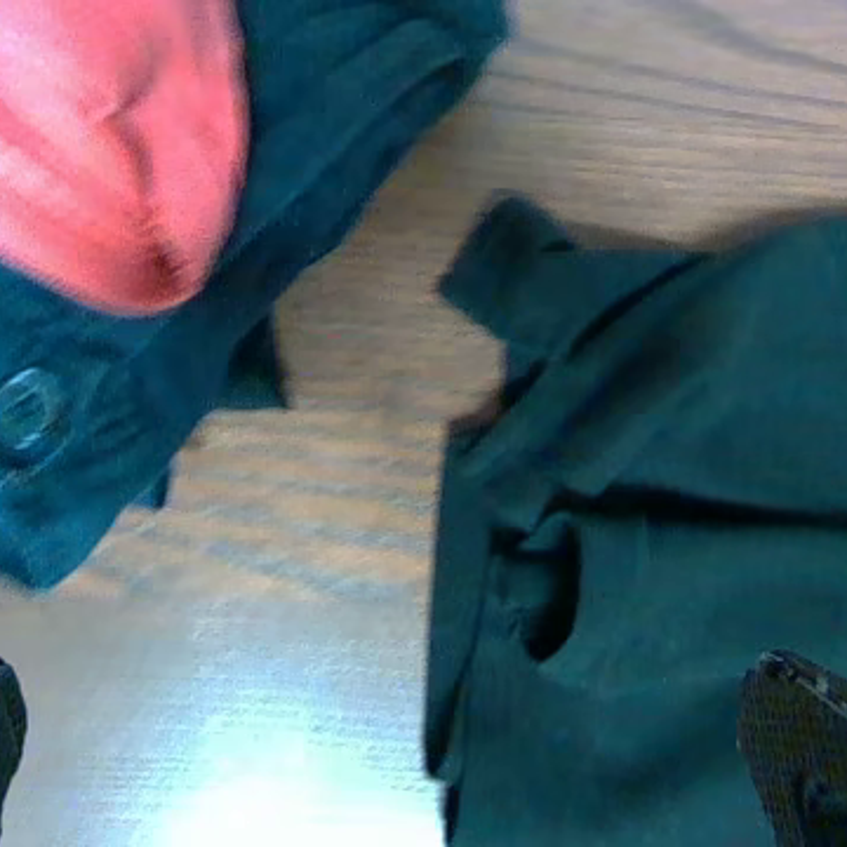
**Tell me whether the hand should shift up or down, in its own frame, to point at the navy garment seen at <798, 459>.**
Down

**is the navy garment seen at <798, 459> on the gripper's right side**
Yes

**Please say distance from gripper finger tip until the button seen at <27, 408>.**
12.9cm

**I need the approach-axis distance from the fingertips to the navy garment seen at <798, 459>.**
18.3cm

